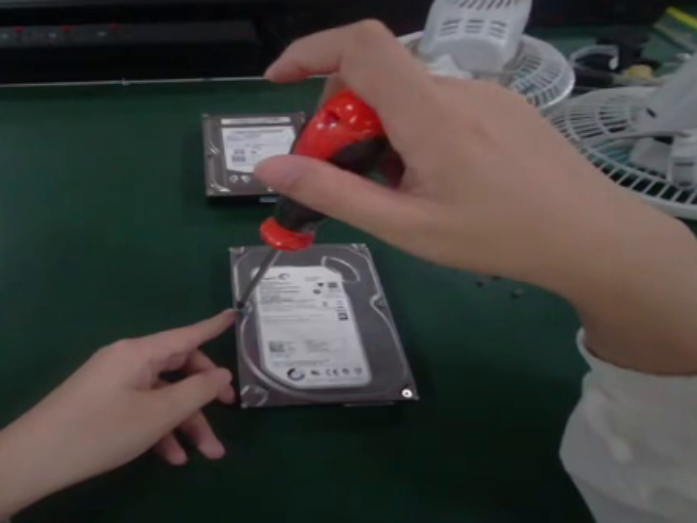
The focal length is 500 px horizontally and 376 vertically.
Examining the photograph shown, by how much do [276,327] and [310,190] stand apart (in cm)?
17.6

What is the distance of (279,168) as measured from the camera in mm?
160

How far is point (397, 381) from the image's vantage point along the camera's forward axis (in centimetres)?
30.7

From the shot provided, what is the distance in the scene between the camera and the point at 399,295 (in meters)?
0.352

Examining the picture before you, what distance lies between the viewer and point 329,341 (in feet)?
1.029

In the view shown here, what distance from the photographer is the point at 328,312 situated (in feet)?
1.076

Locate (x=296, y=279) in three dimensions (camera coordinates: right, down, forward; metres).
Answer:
(-0.037, 0.016, 0.342)

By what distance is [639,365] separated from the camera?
0.685 feet

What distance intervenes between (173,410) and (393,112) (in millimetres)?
200

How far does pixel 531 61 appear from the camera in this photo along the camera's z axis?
53.3cm

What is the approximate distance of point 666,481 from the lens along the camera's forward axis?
0.739ft

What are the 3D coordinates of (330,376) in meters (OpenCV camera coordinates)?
(-0.013, 0.088, 0.299)

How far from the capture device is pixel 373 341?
32.1 centimetres

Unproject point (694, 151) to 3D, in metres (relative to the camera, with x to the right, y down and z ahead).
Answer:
(0.239, -0.106, 0.412)
